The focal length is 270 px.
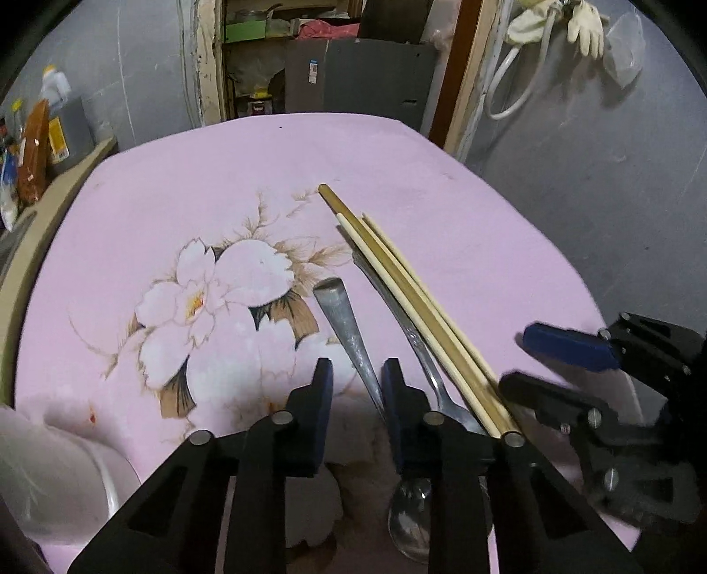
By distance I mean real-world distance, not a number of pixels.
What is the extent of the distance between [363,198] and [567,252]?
0.736m

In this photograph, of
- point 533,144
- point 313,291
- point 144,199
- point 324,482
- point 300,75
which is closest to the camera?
point 324,482

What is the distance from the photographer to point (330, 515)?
8.2 centimetres

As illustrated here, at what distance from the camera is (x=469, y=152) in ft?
2.492

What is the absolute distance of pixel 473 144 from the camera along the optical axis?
731 mm

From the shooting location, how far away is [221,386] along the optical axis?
0.108m

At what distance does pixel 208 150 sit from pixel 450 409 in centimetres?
31.4

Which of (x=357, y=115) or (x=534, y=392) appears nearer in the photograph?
(x=534, y=392)

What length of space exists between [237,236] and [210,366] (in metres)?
0.088

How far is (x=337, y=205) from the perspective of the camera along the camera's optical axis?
0.189 meters

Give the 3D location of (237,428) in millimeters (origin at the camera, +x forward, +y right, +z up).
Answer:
(98, -50, -56)

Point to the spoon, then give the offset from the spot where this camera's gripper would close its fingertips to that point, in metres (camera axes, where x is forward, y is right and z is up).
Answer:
(348, 335), offset (0.005, -0.003, 0.016)

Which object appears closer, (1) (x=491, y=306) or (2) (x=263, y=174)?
(1) (x=491, y=306)

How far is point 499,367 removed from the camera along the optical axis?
129mm

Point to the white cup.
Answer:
[53,464]

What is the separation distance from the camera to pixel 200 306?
130 mm

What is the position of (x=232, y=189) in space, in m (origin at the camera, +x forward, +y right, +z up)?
(0.191, -0.099, 0.088)

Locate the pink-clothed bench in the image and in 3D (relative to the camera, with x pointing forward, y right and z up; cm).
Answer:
(463, 247), at (18.0, 7.7, 3.6)

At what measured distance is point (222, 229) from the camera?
0.540ft

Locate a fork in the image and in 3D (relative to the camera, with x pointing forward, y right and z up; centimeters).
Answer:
(415, 340), at (13.8, 3.1, -2.2)

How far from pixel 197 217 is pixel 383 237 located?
0.137 meters
